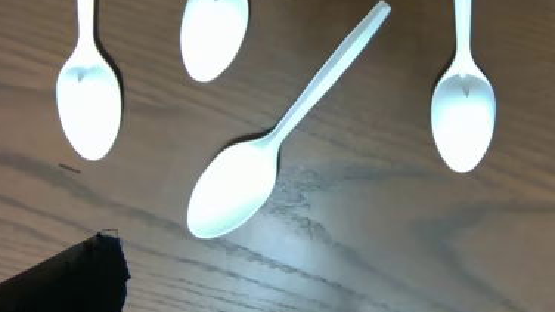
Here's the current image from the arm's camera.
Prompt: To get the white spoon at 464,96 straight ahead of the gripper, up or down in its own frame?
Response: down

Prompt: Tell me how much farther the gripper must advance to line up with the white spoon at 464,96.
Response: 17.9 cm

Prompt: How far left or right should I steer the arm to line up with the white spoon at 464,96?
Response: right 6.9 cm

